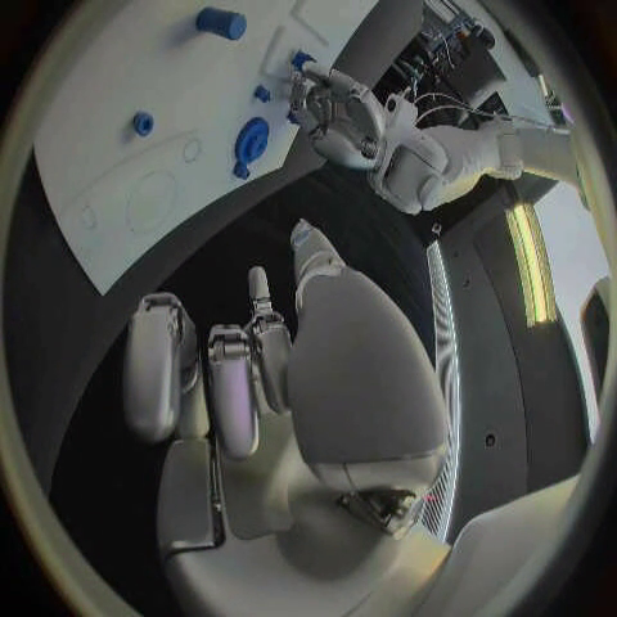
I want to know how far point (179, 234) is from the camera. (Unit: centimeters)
21.6 centimeters
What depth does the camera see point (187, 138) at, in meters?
0.116 meters
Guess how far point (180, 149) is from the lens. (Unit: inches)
4.7 inches
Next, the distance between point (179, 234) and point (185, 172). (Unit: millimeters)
96 millimeters
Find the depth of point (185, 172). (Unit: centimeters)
14.6 centimeters
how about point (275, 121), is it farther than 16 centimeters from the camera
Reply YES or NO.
YES
